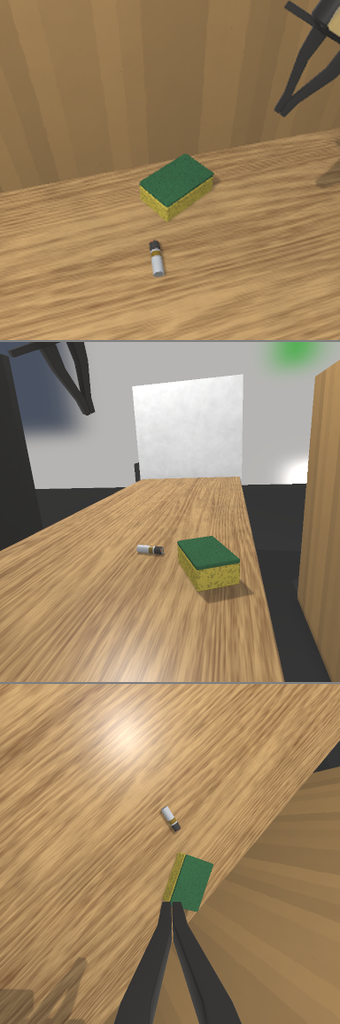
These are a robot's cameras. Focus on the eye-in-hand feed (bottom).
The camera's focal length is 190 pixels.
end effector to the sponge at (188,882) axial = 21 cm
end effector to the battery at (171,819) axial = 26 cm
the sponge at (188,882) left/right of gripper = right
